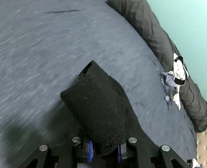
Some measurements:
For this image, is the rolled dark grey duvet at 153,34 less than 140 centimeters away from the camera? (yes/no) Answer: yes
Please tell me the depth of the spot at pixel 58,79 as seen from the camera. Answer in cm. Answer: 20.7 centimeters
Is the gap between the camera and the blue-grey bedspread at 23,48 smaller than 30 centimeters? (yes/no) Answer: yes
Let me know the depth of the spot at pixel 167,5. Answer in cm. Answer: 69.5 centimeters
Which object, the spot at pixel 116,22 or the spot at pixel 143,99, has more distance to the camera? Answer: the spot at pixel 116,22
